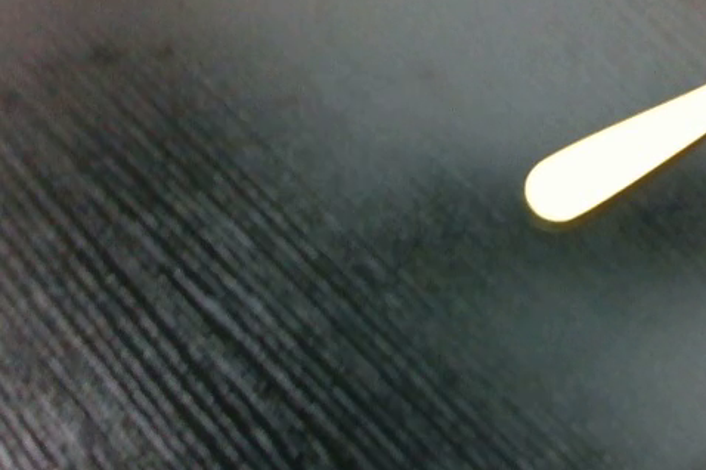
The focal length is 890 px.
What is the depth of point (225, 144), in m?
0.312
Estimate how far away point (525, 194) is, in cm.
31.5
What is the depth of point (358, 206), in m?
0.309
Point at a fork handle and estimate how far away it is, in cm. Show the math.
Pixel: (593, 169)
Endpoints: (640, 114), (665, 160)
Size in the image = √((665 - 640)² + (160 - 114)²) = 52 px
Real size ≈ 2.0 cm
Distance = focal length · real size / size in the image = 890 · 2.0 / 52 = 34.2 cm
